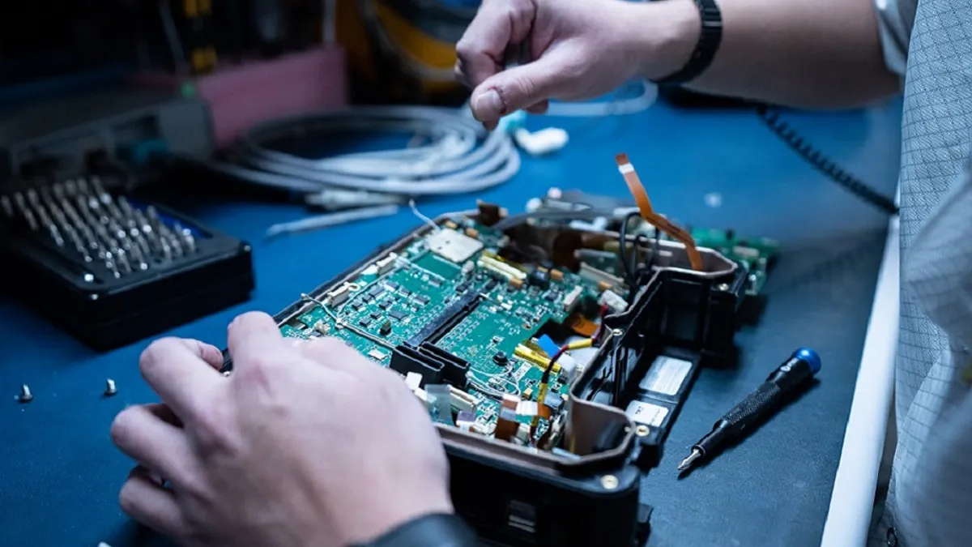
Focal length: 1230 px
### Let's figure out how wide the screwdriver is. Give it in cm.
about 1.3 cm

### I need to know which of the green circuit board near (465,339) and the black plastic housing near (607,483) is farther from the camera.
the green circuit board

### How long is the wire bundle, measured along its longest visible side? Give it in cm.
about 20.9 cm

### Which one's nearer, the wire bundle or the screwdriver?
the screwdriver

